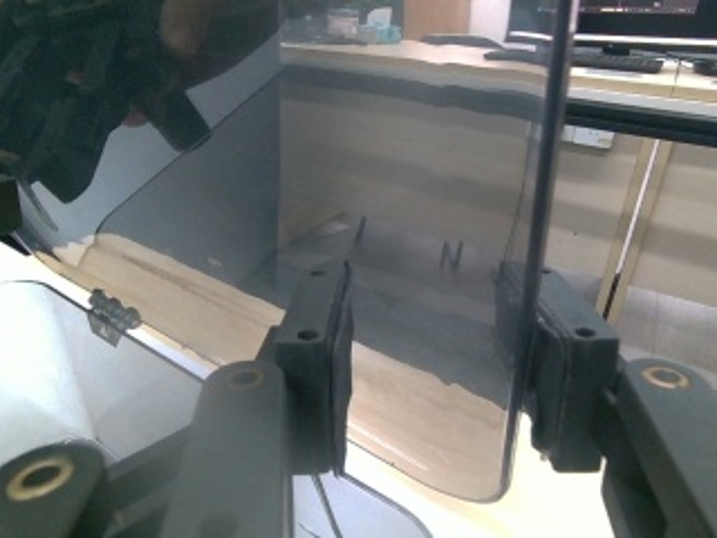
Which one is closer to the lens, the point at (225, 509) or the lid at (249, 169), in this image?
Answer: point at (225, 509)
